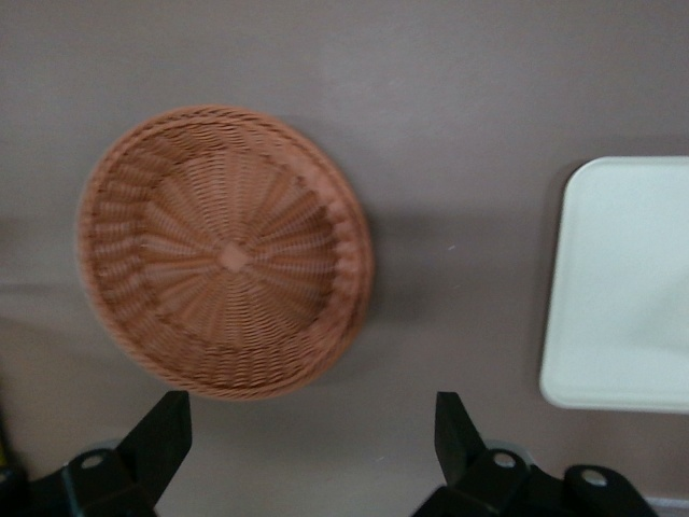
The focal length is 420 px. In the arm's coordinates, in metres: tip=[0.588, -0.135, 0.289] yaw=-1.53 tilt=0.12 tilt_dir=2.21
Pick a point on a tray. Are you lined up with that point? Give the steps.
Tray: at (623, 285)
Where the gripper would land: (358, 262)
Offset right in the image ~ 0.268 m
Offset up in the image ~ -0.036 m
Image right, in the arm's axes = (cos(yaw), sin(yaw)) = (cos(-1.53), sin(-1.53)) = (0.041, -0.999)
Image up, in the arm's axes = (-sin(yaw), cos(yaw)) = (0.999, 0.041)
Move = offset right * image right + offset up * image up = 0.268 * (0.041, -0.999) + (-0.036) * (0.999, 0.041) = (-0.025, -0.269) m
Target = tip + move = (0.588, -0.135) + (-0.025, -0.269) = (0.563, -0.404) m
Length of the move = sqrt((-0.025)**2 + (-0.269)**2) = 0.270 m
Lined up (within 0.02 m)? 0.270 >= 0.02, so no
